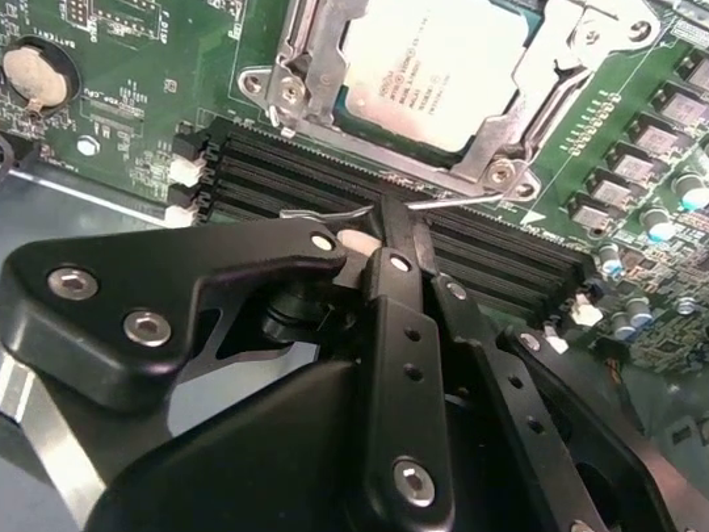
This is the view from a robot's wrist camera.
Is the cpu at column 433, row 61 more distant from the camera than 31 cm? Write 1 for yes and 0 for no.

0

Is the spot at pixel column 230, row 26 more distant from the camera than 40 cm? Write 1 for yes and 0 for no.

0

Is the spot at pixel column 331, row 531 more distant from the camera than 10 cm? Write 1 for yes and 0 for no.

0

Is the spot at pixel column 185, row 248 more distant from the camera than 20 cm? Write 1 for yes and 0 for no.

0

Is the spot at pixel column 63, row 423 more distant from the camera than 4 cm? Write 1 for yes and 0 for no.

1

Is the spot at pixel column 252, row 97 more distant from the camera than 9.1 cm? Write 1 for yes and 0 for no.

1

